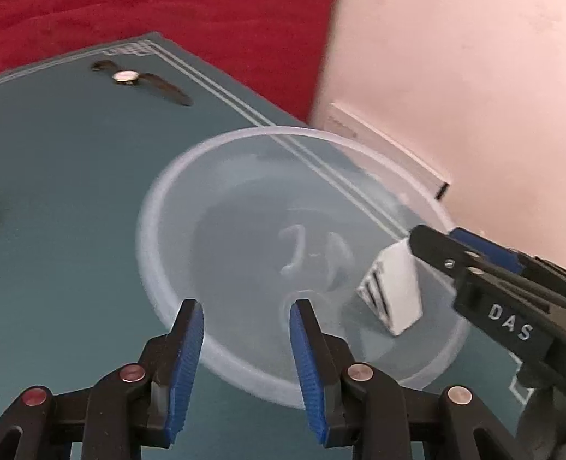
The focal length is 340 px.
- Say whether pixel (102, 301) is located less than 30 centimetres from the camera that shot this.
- yes
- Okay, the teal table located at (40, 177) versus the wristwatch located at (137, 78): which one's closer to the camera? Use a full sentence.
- Of the teal table located at (40, 177) and the wristwatch located at (137, 78), the lower depth value goes to the teal table.
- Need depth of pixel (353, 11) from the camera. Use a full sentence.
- Seen from the camera, pixel (353, 11) lies at a depth of 71.1 centimetres.
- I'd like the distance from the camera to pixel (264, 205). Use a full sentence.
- The distance between the lens and pixel (264, 205) is 26.2 centimetres.
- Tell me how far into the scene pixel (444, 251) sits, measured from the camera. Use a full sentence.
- The range from the camera to pixel (444, 251) is 16.9 centimetres.
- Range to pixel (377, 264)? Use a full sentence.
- Measured from the camera, pixel (377, 264) is 20.6 centimetres away.
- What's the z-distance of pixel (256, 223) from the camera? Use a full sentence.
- Seen from the camera, pixel (256, 223) lies at a depth of 24.8 centimetres.
